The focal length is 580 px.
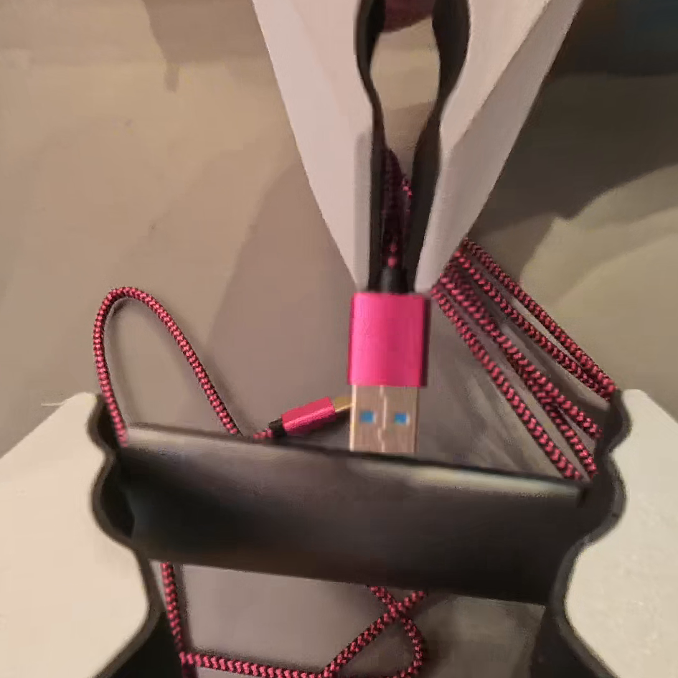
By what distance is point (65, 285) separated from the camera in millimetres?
232

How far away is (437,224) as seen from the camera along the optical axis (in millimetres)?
102

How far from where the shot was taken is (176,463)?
0.115 m

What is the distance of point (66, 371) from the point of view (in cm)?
21.5

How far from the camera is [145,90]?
10.72 inches

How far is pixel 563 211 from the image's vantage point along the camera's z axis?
220mm

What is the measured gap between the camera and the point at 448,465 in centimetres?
11.5
